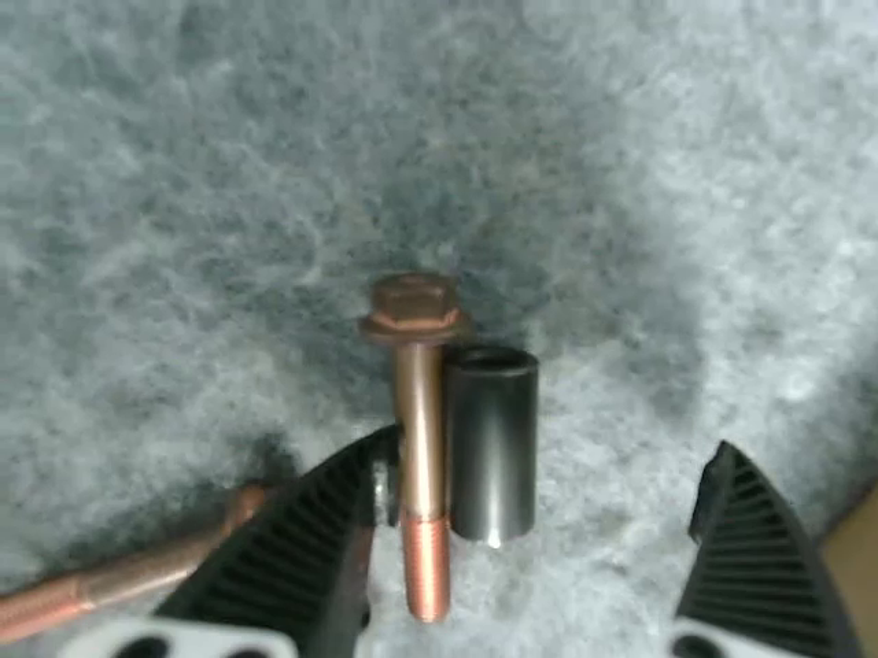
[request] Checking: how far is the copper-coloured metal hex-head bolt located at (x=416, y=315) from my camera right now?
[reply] Around 10.4 cm
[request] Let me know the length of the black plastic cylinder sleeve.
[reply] Around 3.7 cm
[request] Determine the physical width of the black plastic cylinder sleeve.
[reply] Around 1.7 cm
